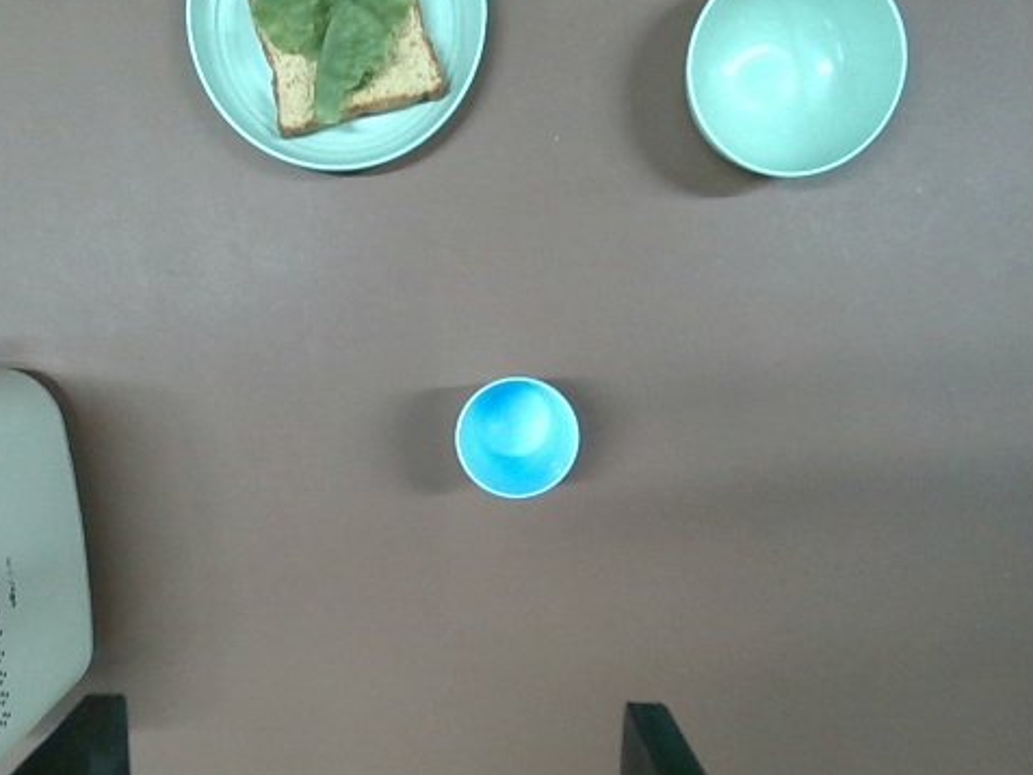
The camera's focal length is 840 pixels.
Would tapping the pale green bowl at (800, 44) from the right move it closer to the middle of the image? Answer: yes
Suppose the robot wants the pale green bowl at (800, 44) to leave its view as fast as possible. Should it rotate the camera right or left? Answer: left
